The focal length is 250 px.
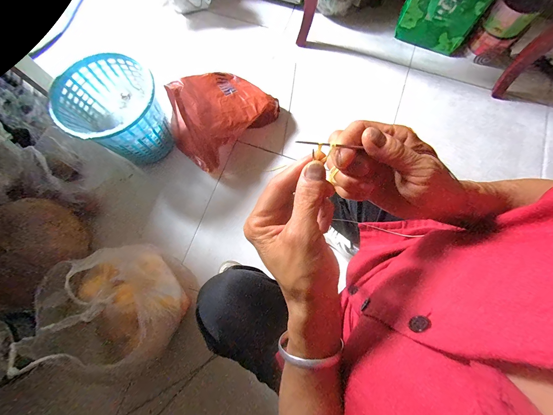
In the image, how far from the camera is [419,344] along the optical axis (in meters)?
0.200

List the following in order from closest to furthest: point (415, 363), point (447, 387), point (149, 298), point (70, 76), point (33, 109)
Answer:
1. point (447, 387)
2. point (415, 363)
3. point (149, 298)
4. point (70, 76)
5. point (33, 109)

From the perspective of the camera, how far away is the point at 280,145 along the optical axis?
86.9cm

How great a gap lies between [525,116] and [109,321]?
1.423 meters

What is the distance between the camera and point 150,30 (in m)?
0.973

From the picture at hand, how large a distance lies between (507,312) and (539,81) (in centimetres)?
121.4

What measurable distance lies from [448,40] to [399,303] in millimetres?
1097

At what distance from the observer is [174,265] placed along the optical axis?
755 mm

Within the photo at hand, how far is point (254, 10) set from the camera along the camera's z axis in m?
1.030

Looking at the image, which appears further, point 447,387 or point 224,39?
point 224,39

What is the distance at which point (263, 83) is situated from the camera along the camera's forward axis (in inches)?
37.11

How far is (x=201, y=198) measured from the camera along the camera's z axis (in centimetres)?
80.8

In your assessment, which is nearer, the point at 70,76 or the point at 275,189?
the point at 275,189

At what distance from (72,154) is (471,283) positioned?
965 millimetres

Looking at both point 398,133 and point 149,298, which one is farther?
point 149,298

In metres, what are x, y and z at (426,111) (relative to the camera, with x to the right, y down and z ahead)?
(0.532, -0.339, 0.892)

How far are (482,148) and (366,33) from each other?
2.004 feet

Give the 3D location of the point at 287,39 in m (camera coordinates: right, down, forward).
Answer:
(0.043, -0.645, 0.972)

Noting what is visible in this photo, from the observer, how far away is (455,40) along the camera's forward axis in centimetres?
91.3

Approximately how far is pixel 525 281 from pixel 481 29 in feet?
3.553

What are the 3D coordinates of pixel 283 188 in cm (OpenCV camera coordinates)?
(0.6, -1.6, 21.1)

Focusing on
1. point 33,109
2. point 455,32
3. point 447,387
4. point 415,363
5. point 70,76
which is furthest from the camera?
point 455,32

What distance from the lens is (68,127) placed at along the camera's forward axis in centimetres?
63.0
